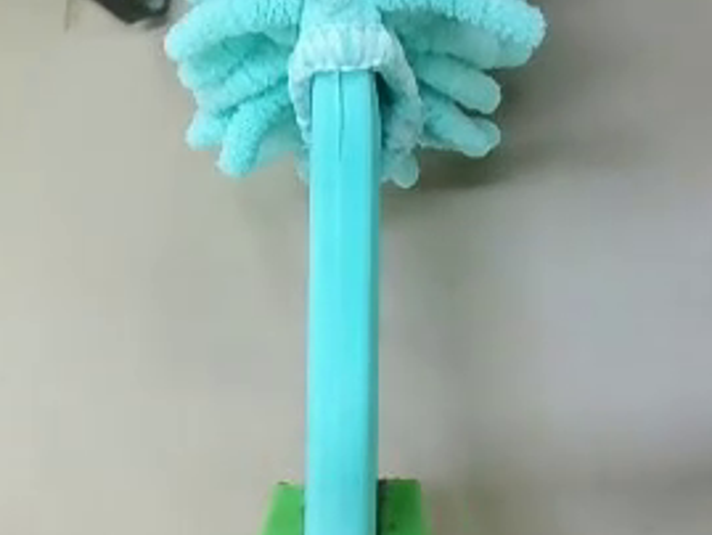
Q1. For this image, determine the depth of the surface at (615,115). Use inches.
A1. Close to 8.4 in.

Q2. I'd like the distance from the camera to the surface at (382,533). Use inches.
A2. Roughly 5.1 in.

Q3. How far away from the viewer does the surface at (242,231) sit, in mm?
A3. 242 mm from the camera.

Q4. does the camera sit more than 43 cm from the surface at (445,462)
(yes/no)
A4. no

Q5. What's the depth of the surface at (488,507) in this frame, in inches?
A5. Depth: 8.1 in.

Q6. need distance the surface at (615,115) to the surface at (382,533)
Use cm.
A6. 12.3 cm

